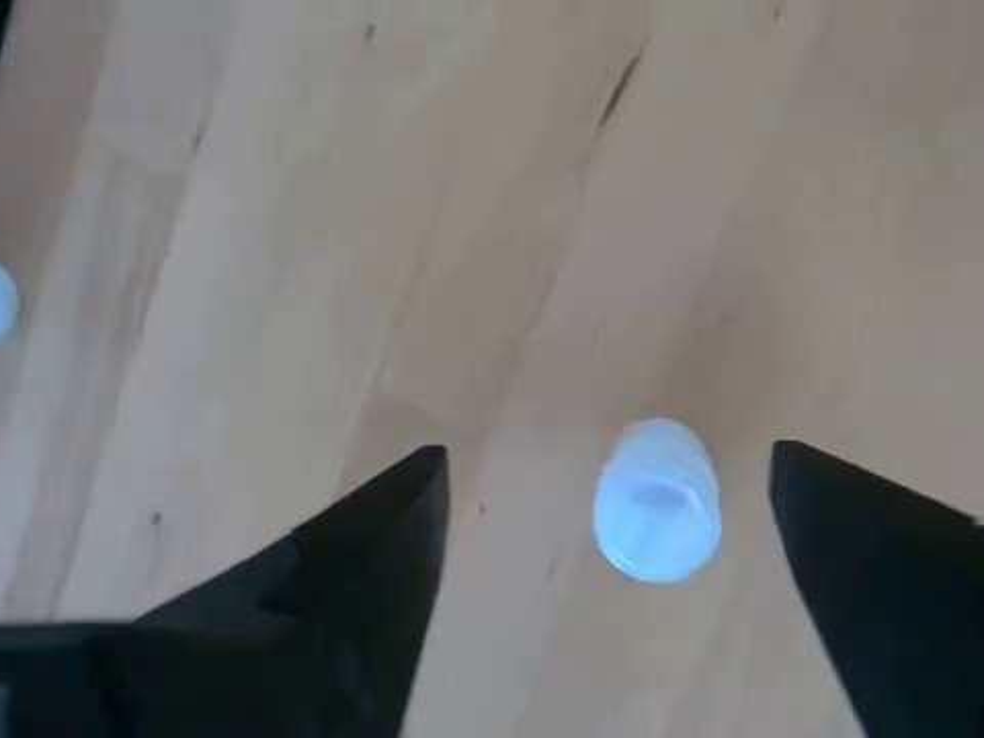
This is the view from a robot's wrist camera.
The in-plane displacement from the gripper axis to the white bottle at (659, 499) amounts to 1.4 centimetres to the right and 3.1 centimetres down.
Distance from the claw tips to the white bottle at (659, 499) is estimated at 5.5 centimetres.
